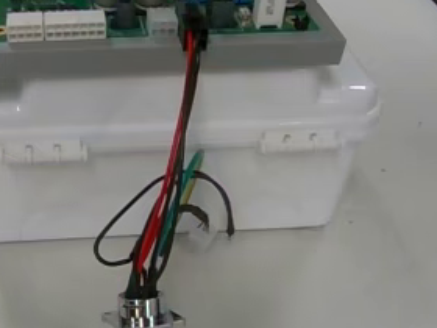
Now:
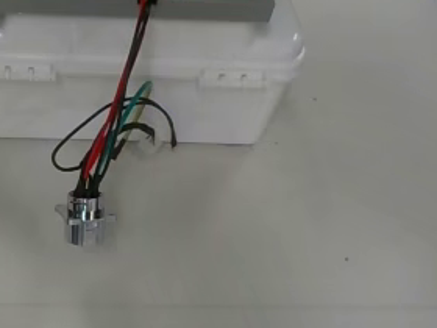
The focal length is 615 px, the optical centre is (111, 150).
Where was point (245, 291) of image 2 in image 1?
out of view
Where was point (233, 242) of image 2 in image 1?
out of view
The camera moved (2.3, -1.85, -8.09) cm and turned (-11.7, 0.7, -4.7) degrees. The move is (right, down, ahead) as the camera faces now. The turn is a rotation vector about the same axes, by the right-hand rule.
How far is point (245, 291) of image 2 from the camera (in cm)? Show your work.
Match in image 1: out of view, so can't triangulate
Estimated depth ≈ 42.1 cm
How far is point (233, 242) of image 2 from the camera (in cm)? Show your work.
Match in image 1: out of view, so can't triangulate
Estimated depth ≈ 44.5 cm
